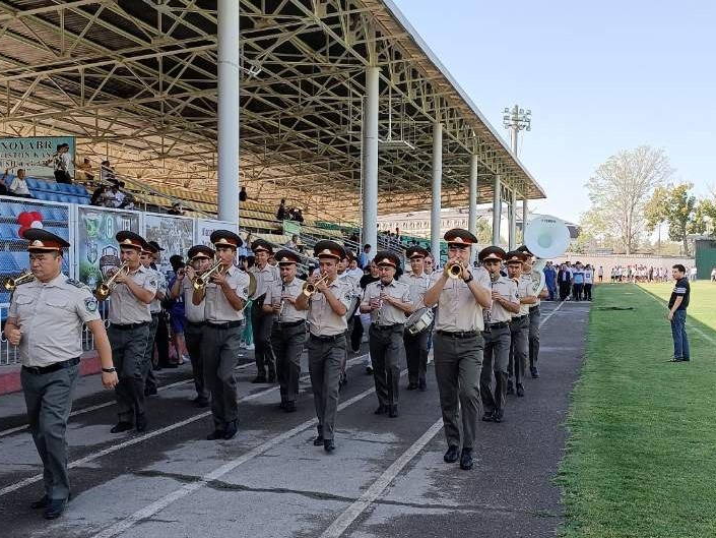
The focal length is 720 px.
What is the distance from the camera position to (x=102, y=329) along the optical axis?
5070 millimetres

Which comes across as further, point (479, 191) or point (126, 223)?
point (479, 191)

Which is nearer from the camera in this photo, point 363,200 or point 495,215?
point 363,200

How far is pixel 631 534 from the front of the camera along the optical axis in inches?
177

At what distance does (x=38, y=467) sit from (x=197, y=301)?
209 cm

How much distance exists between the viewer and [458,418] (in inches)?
260

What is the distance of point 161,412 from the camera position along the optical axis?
832cm

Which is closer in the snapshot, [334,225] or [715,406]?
[715,406]

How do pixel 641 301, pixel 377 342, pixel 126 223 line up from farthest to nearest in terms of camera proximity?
1. pixel 641 301
2. pixel 126 223
3. pixel 377 342

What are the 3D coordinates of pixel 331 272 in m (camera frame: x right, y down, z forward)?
(-0.26, 0.03, 6.93)

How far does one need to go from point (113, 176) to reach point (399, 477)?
63.9 ft

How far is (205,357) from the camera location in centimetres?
717

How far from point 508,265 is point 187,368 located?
5487 millimetres

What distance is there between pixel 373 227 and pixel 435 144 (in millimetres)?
7641

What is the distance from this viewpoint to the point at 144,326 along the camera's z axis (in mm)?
7448

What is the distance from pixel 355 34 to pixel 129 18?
19.8 ft

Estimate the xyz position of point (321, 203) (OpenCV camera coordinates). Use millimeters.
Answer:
(-3079, -5467, 60375)

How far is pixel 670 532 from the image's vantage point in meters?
4.57

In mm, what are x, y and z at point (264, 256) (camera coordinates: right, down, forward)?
(-1302, -170, 9986)

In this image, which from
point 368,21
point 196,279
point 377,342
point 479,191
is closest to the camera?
point 196,279

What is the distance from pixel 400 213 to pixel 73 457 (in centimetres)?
5920

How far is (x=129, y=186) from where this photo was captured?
1208 inches

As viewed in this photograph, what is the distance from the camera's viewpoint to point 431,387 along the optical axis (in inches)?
401
